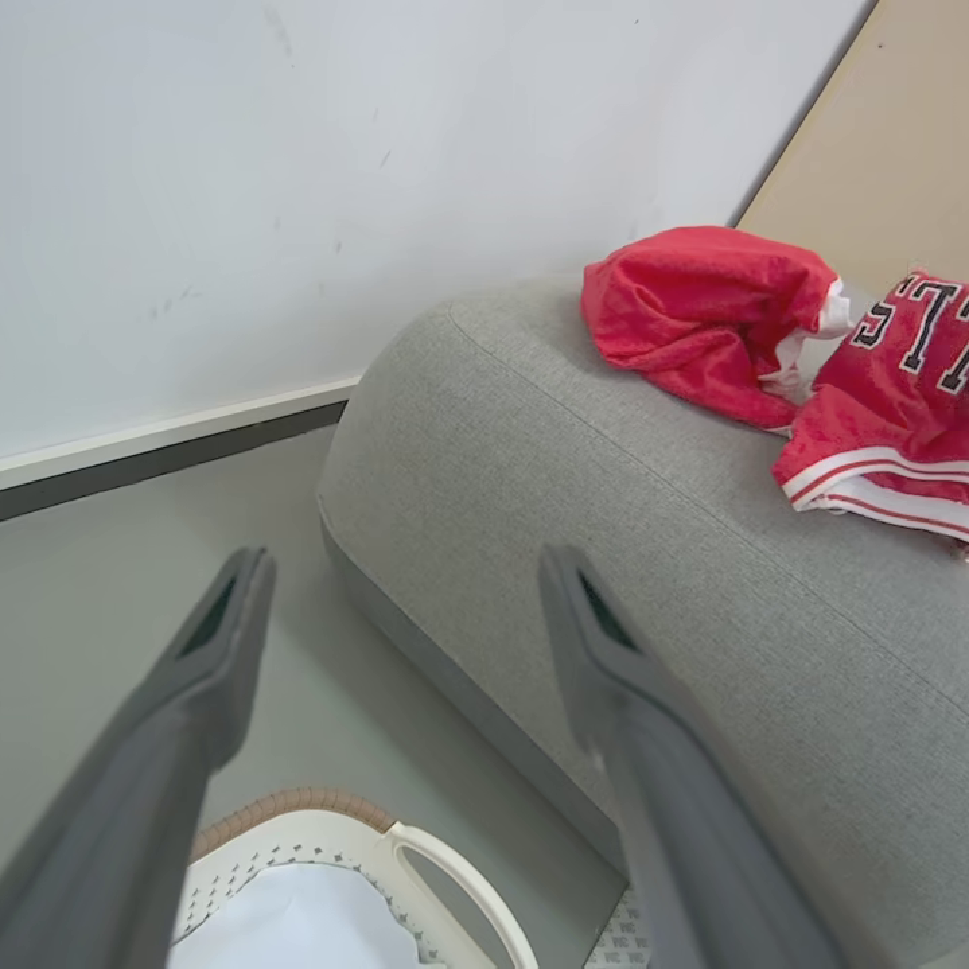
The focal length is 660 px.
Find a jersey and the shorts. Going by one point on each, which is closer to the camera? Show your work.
Jersey: pixel (922, 343), depth: about 38.2 cm
Shorts: pixel (695, 316), depth: about 44.6 cm
Compare the depths: 38.2 < 44.6
Closer to the camera: jersey
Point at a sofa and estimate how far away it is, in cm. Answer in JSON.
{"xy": [699, 619], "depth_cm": 40.4}
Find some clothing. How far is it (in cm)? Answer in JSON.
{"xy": [890, 444], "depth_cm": 38.8}
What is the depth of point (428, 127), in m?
0.678
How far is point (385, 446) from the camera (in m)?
0.524
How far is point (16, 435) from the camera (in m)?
0.576
